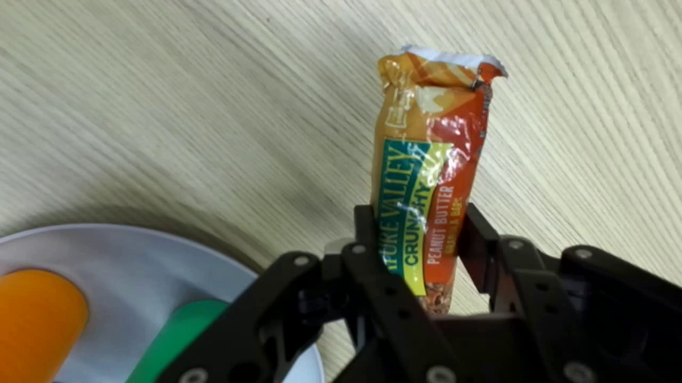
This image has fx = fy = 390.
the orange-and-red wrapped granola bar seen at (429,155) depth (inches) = 5
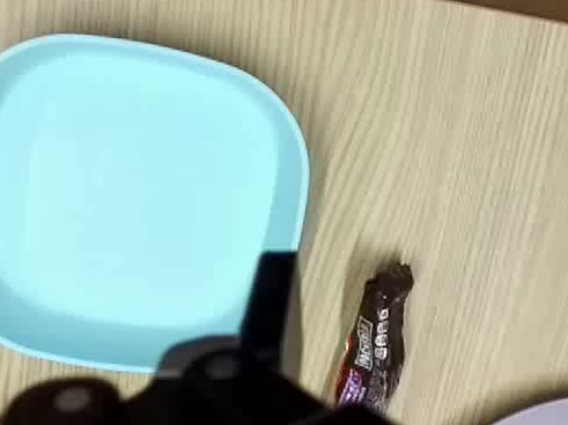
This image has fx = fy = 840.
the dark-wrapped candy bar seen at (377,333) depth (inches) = 20
